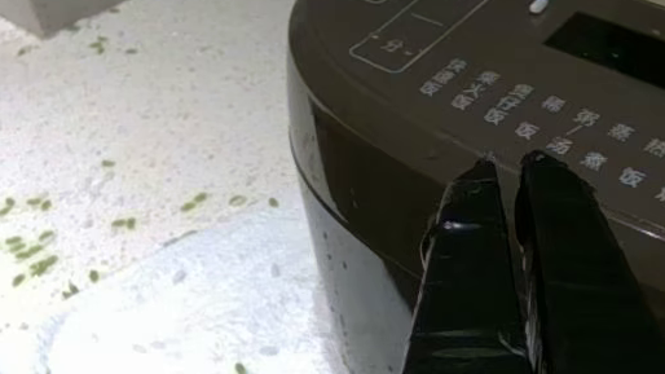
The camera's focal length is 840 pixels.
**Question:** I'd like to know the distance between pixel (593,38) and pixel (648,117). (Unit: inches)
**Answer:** 1.3in

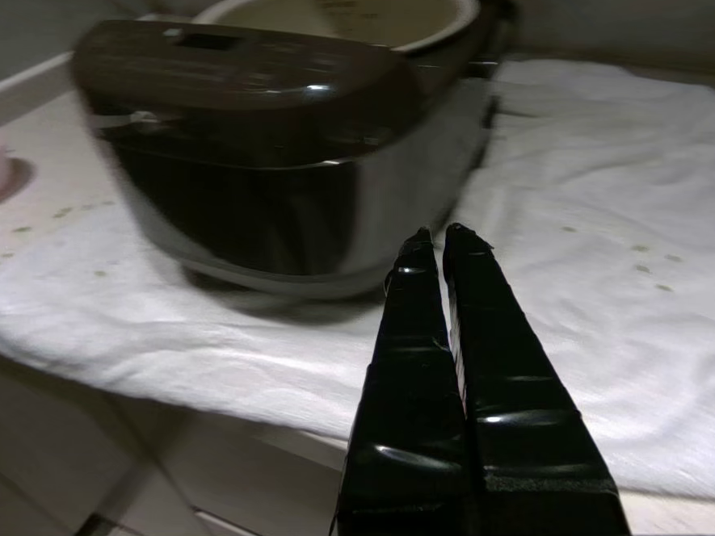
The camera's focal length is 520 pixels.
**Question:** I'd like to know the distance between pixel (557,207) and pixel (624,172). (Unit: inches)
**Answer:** 3.8in

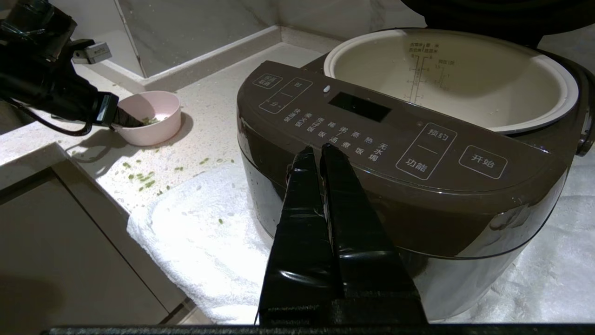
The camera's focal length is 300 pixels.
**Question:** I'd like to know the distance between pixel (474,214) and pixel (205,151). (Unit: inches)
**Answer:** 16.4in

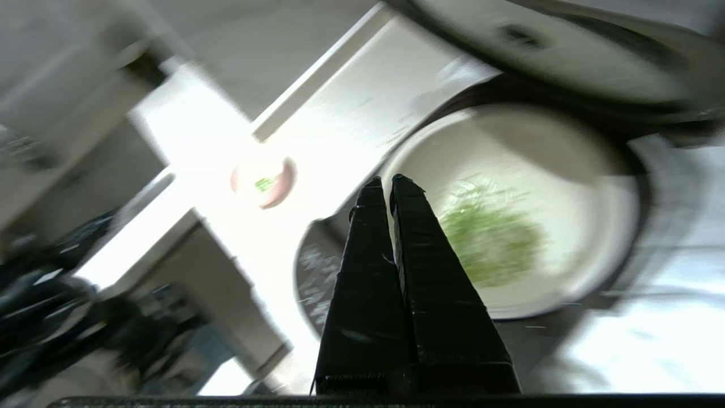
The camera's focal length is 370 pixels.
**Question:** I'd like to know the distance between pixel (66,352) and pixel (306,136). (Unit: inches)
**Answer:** 19.6in

